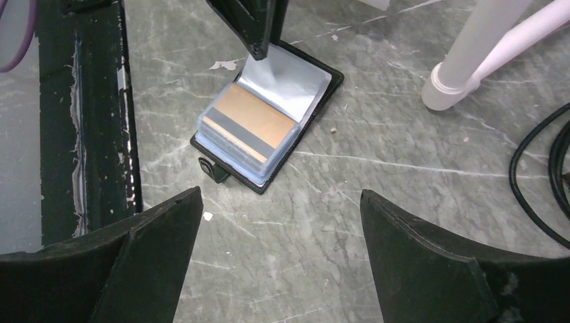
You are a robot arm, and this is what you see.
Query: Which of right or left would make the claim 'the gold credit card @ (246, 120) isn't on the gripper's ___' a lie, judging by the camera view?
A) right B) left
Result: B
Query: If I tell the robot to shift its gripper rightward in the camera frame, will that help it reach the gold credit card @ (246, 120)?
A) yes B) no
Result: B
